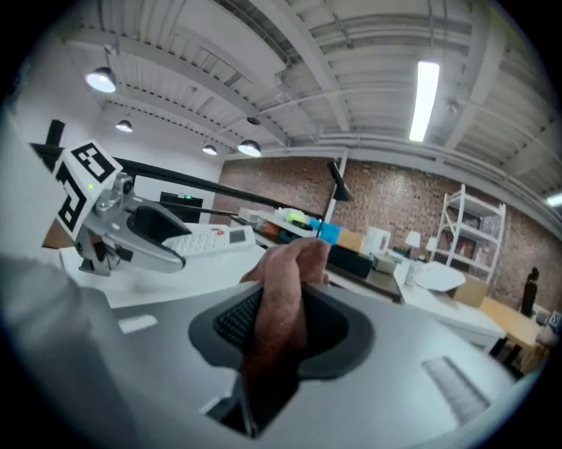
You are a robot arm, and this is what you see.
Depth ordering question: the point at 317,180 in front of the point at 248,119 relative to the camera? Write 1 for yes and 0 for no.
0
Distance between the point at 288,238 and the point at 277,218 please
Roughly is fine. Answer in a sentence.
They're about 15 cm apart.
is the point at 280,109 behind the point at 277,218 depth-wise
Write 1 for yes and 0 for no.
1
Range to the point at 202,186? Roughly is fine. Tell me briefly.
Maybe 89 cm.
